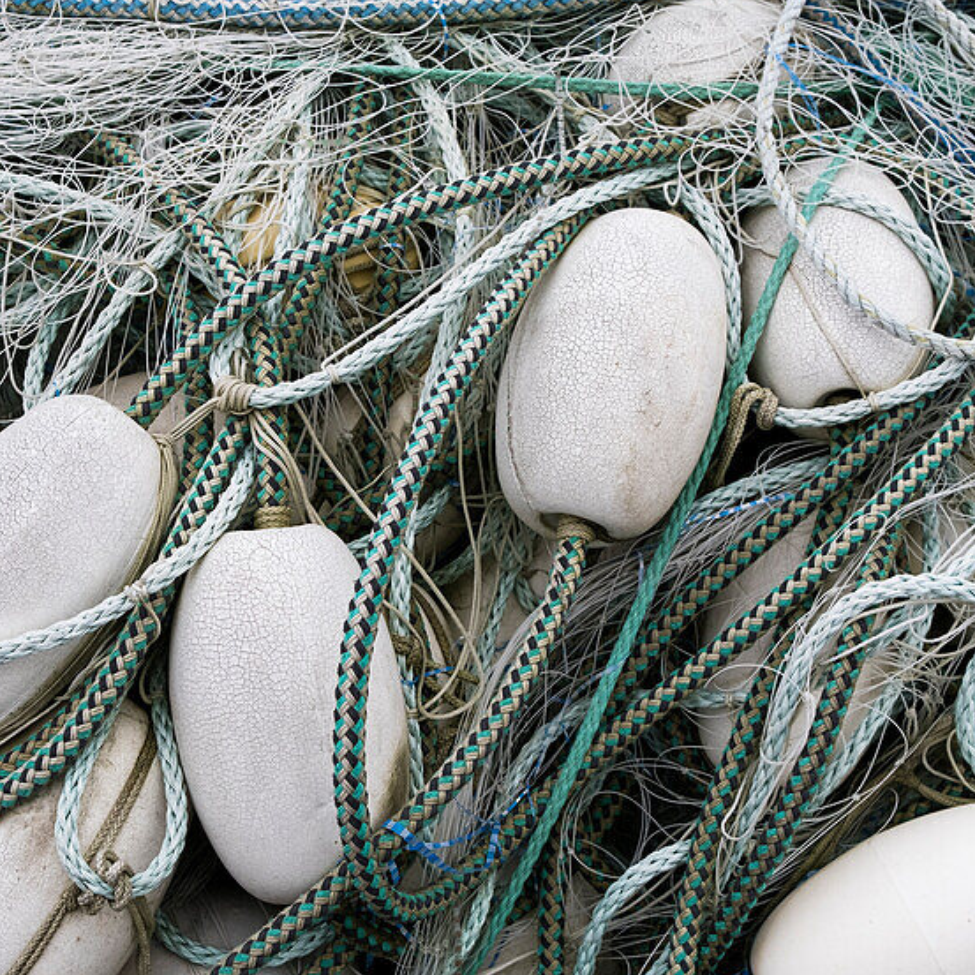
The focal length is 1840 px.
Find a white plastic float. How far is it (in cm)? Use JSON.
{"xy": [275, 704], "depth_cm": 68.1}
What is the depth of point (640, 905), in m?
0.757
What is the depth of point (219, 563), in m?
0.703
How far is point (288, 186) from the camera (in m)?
0.787
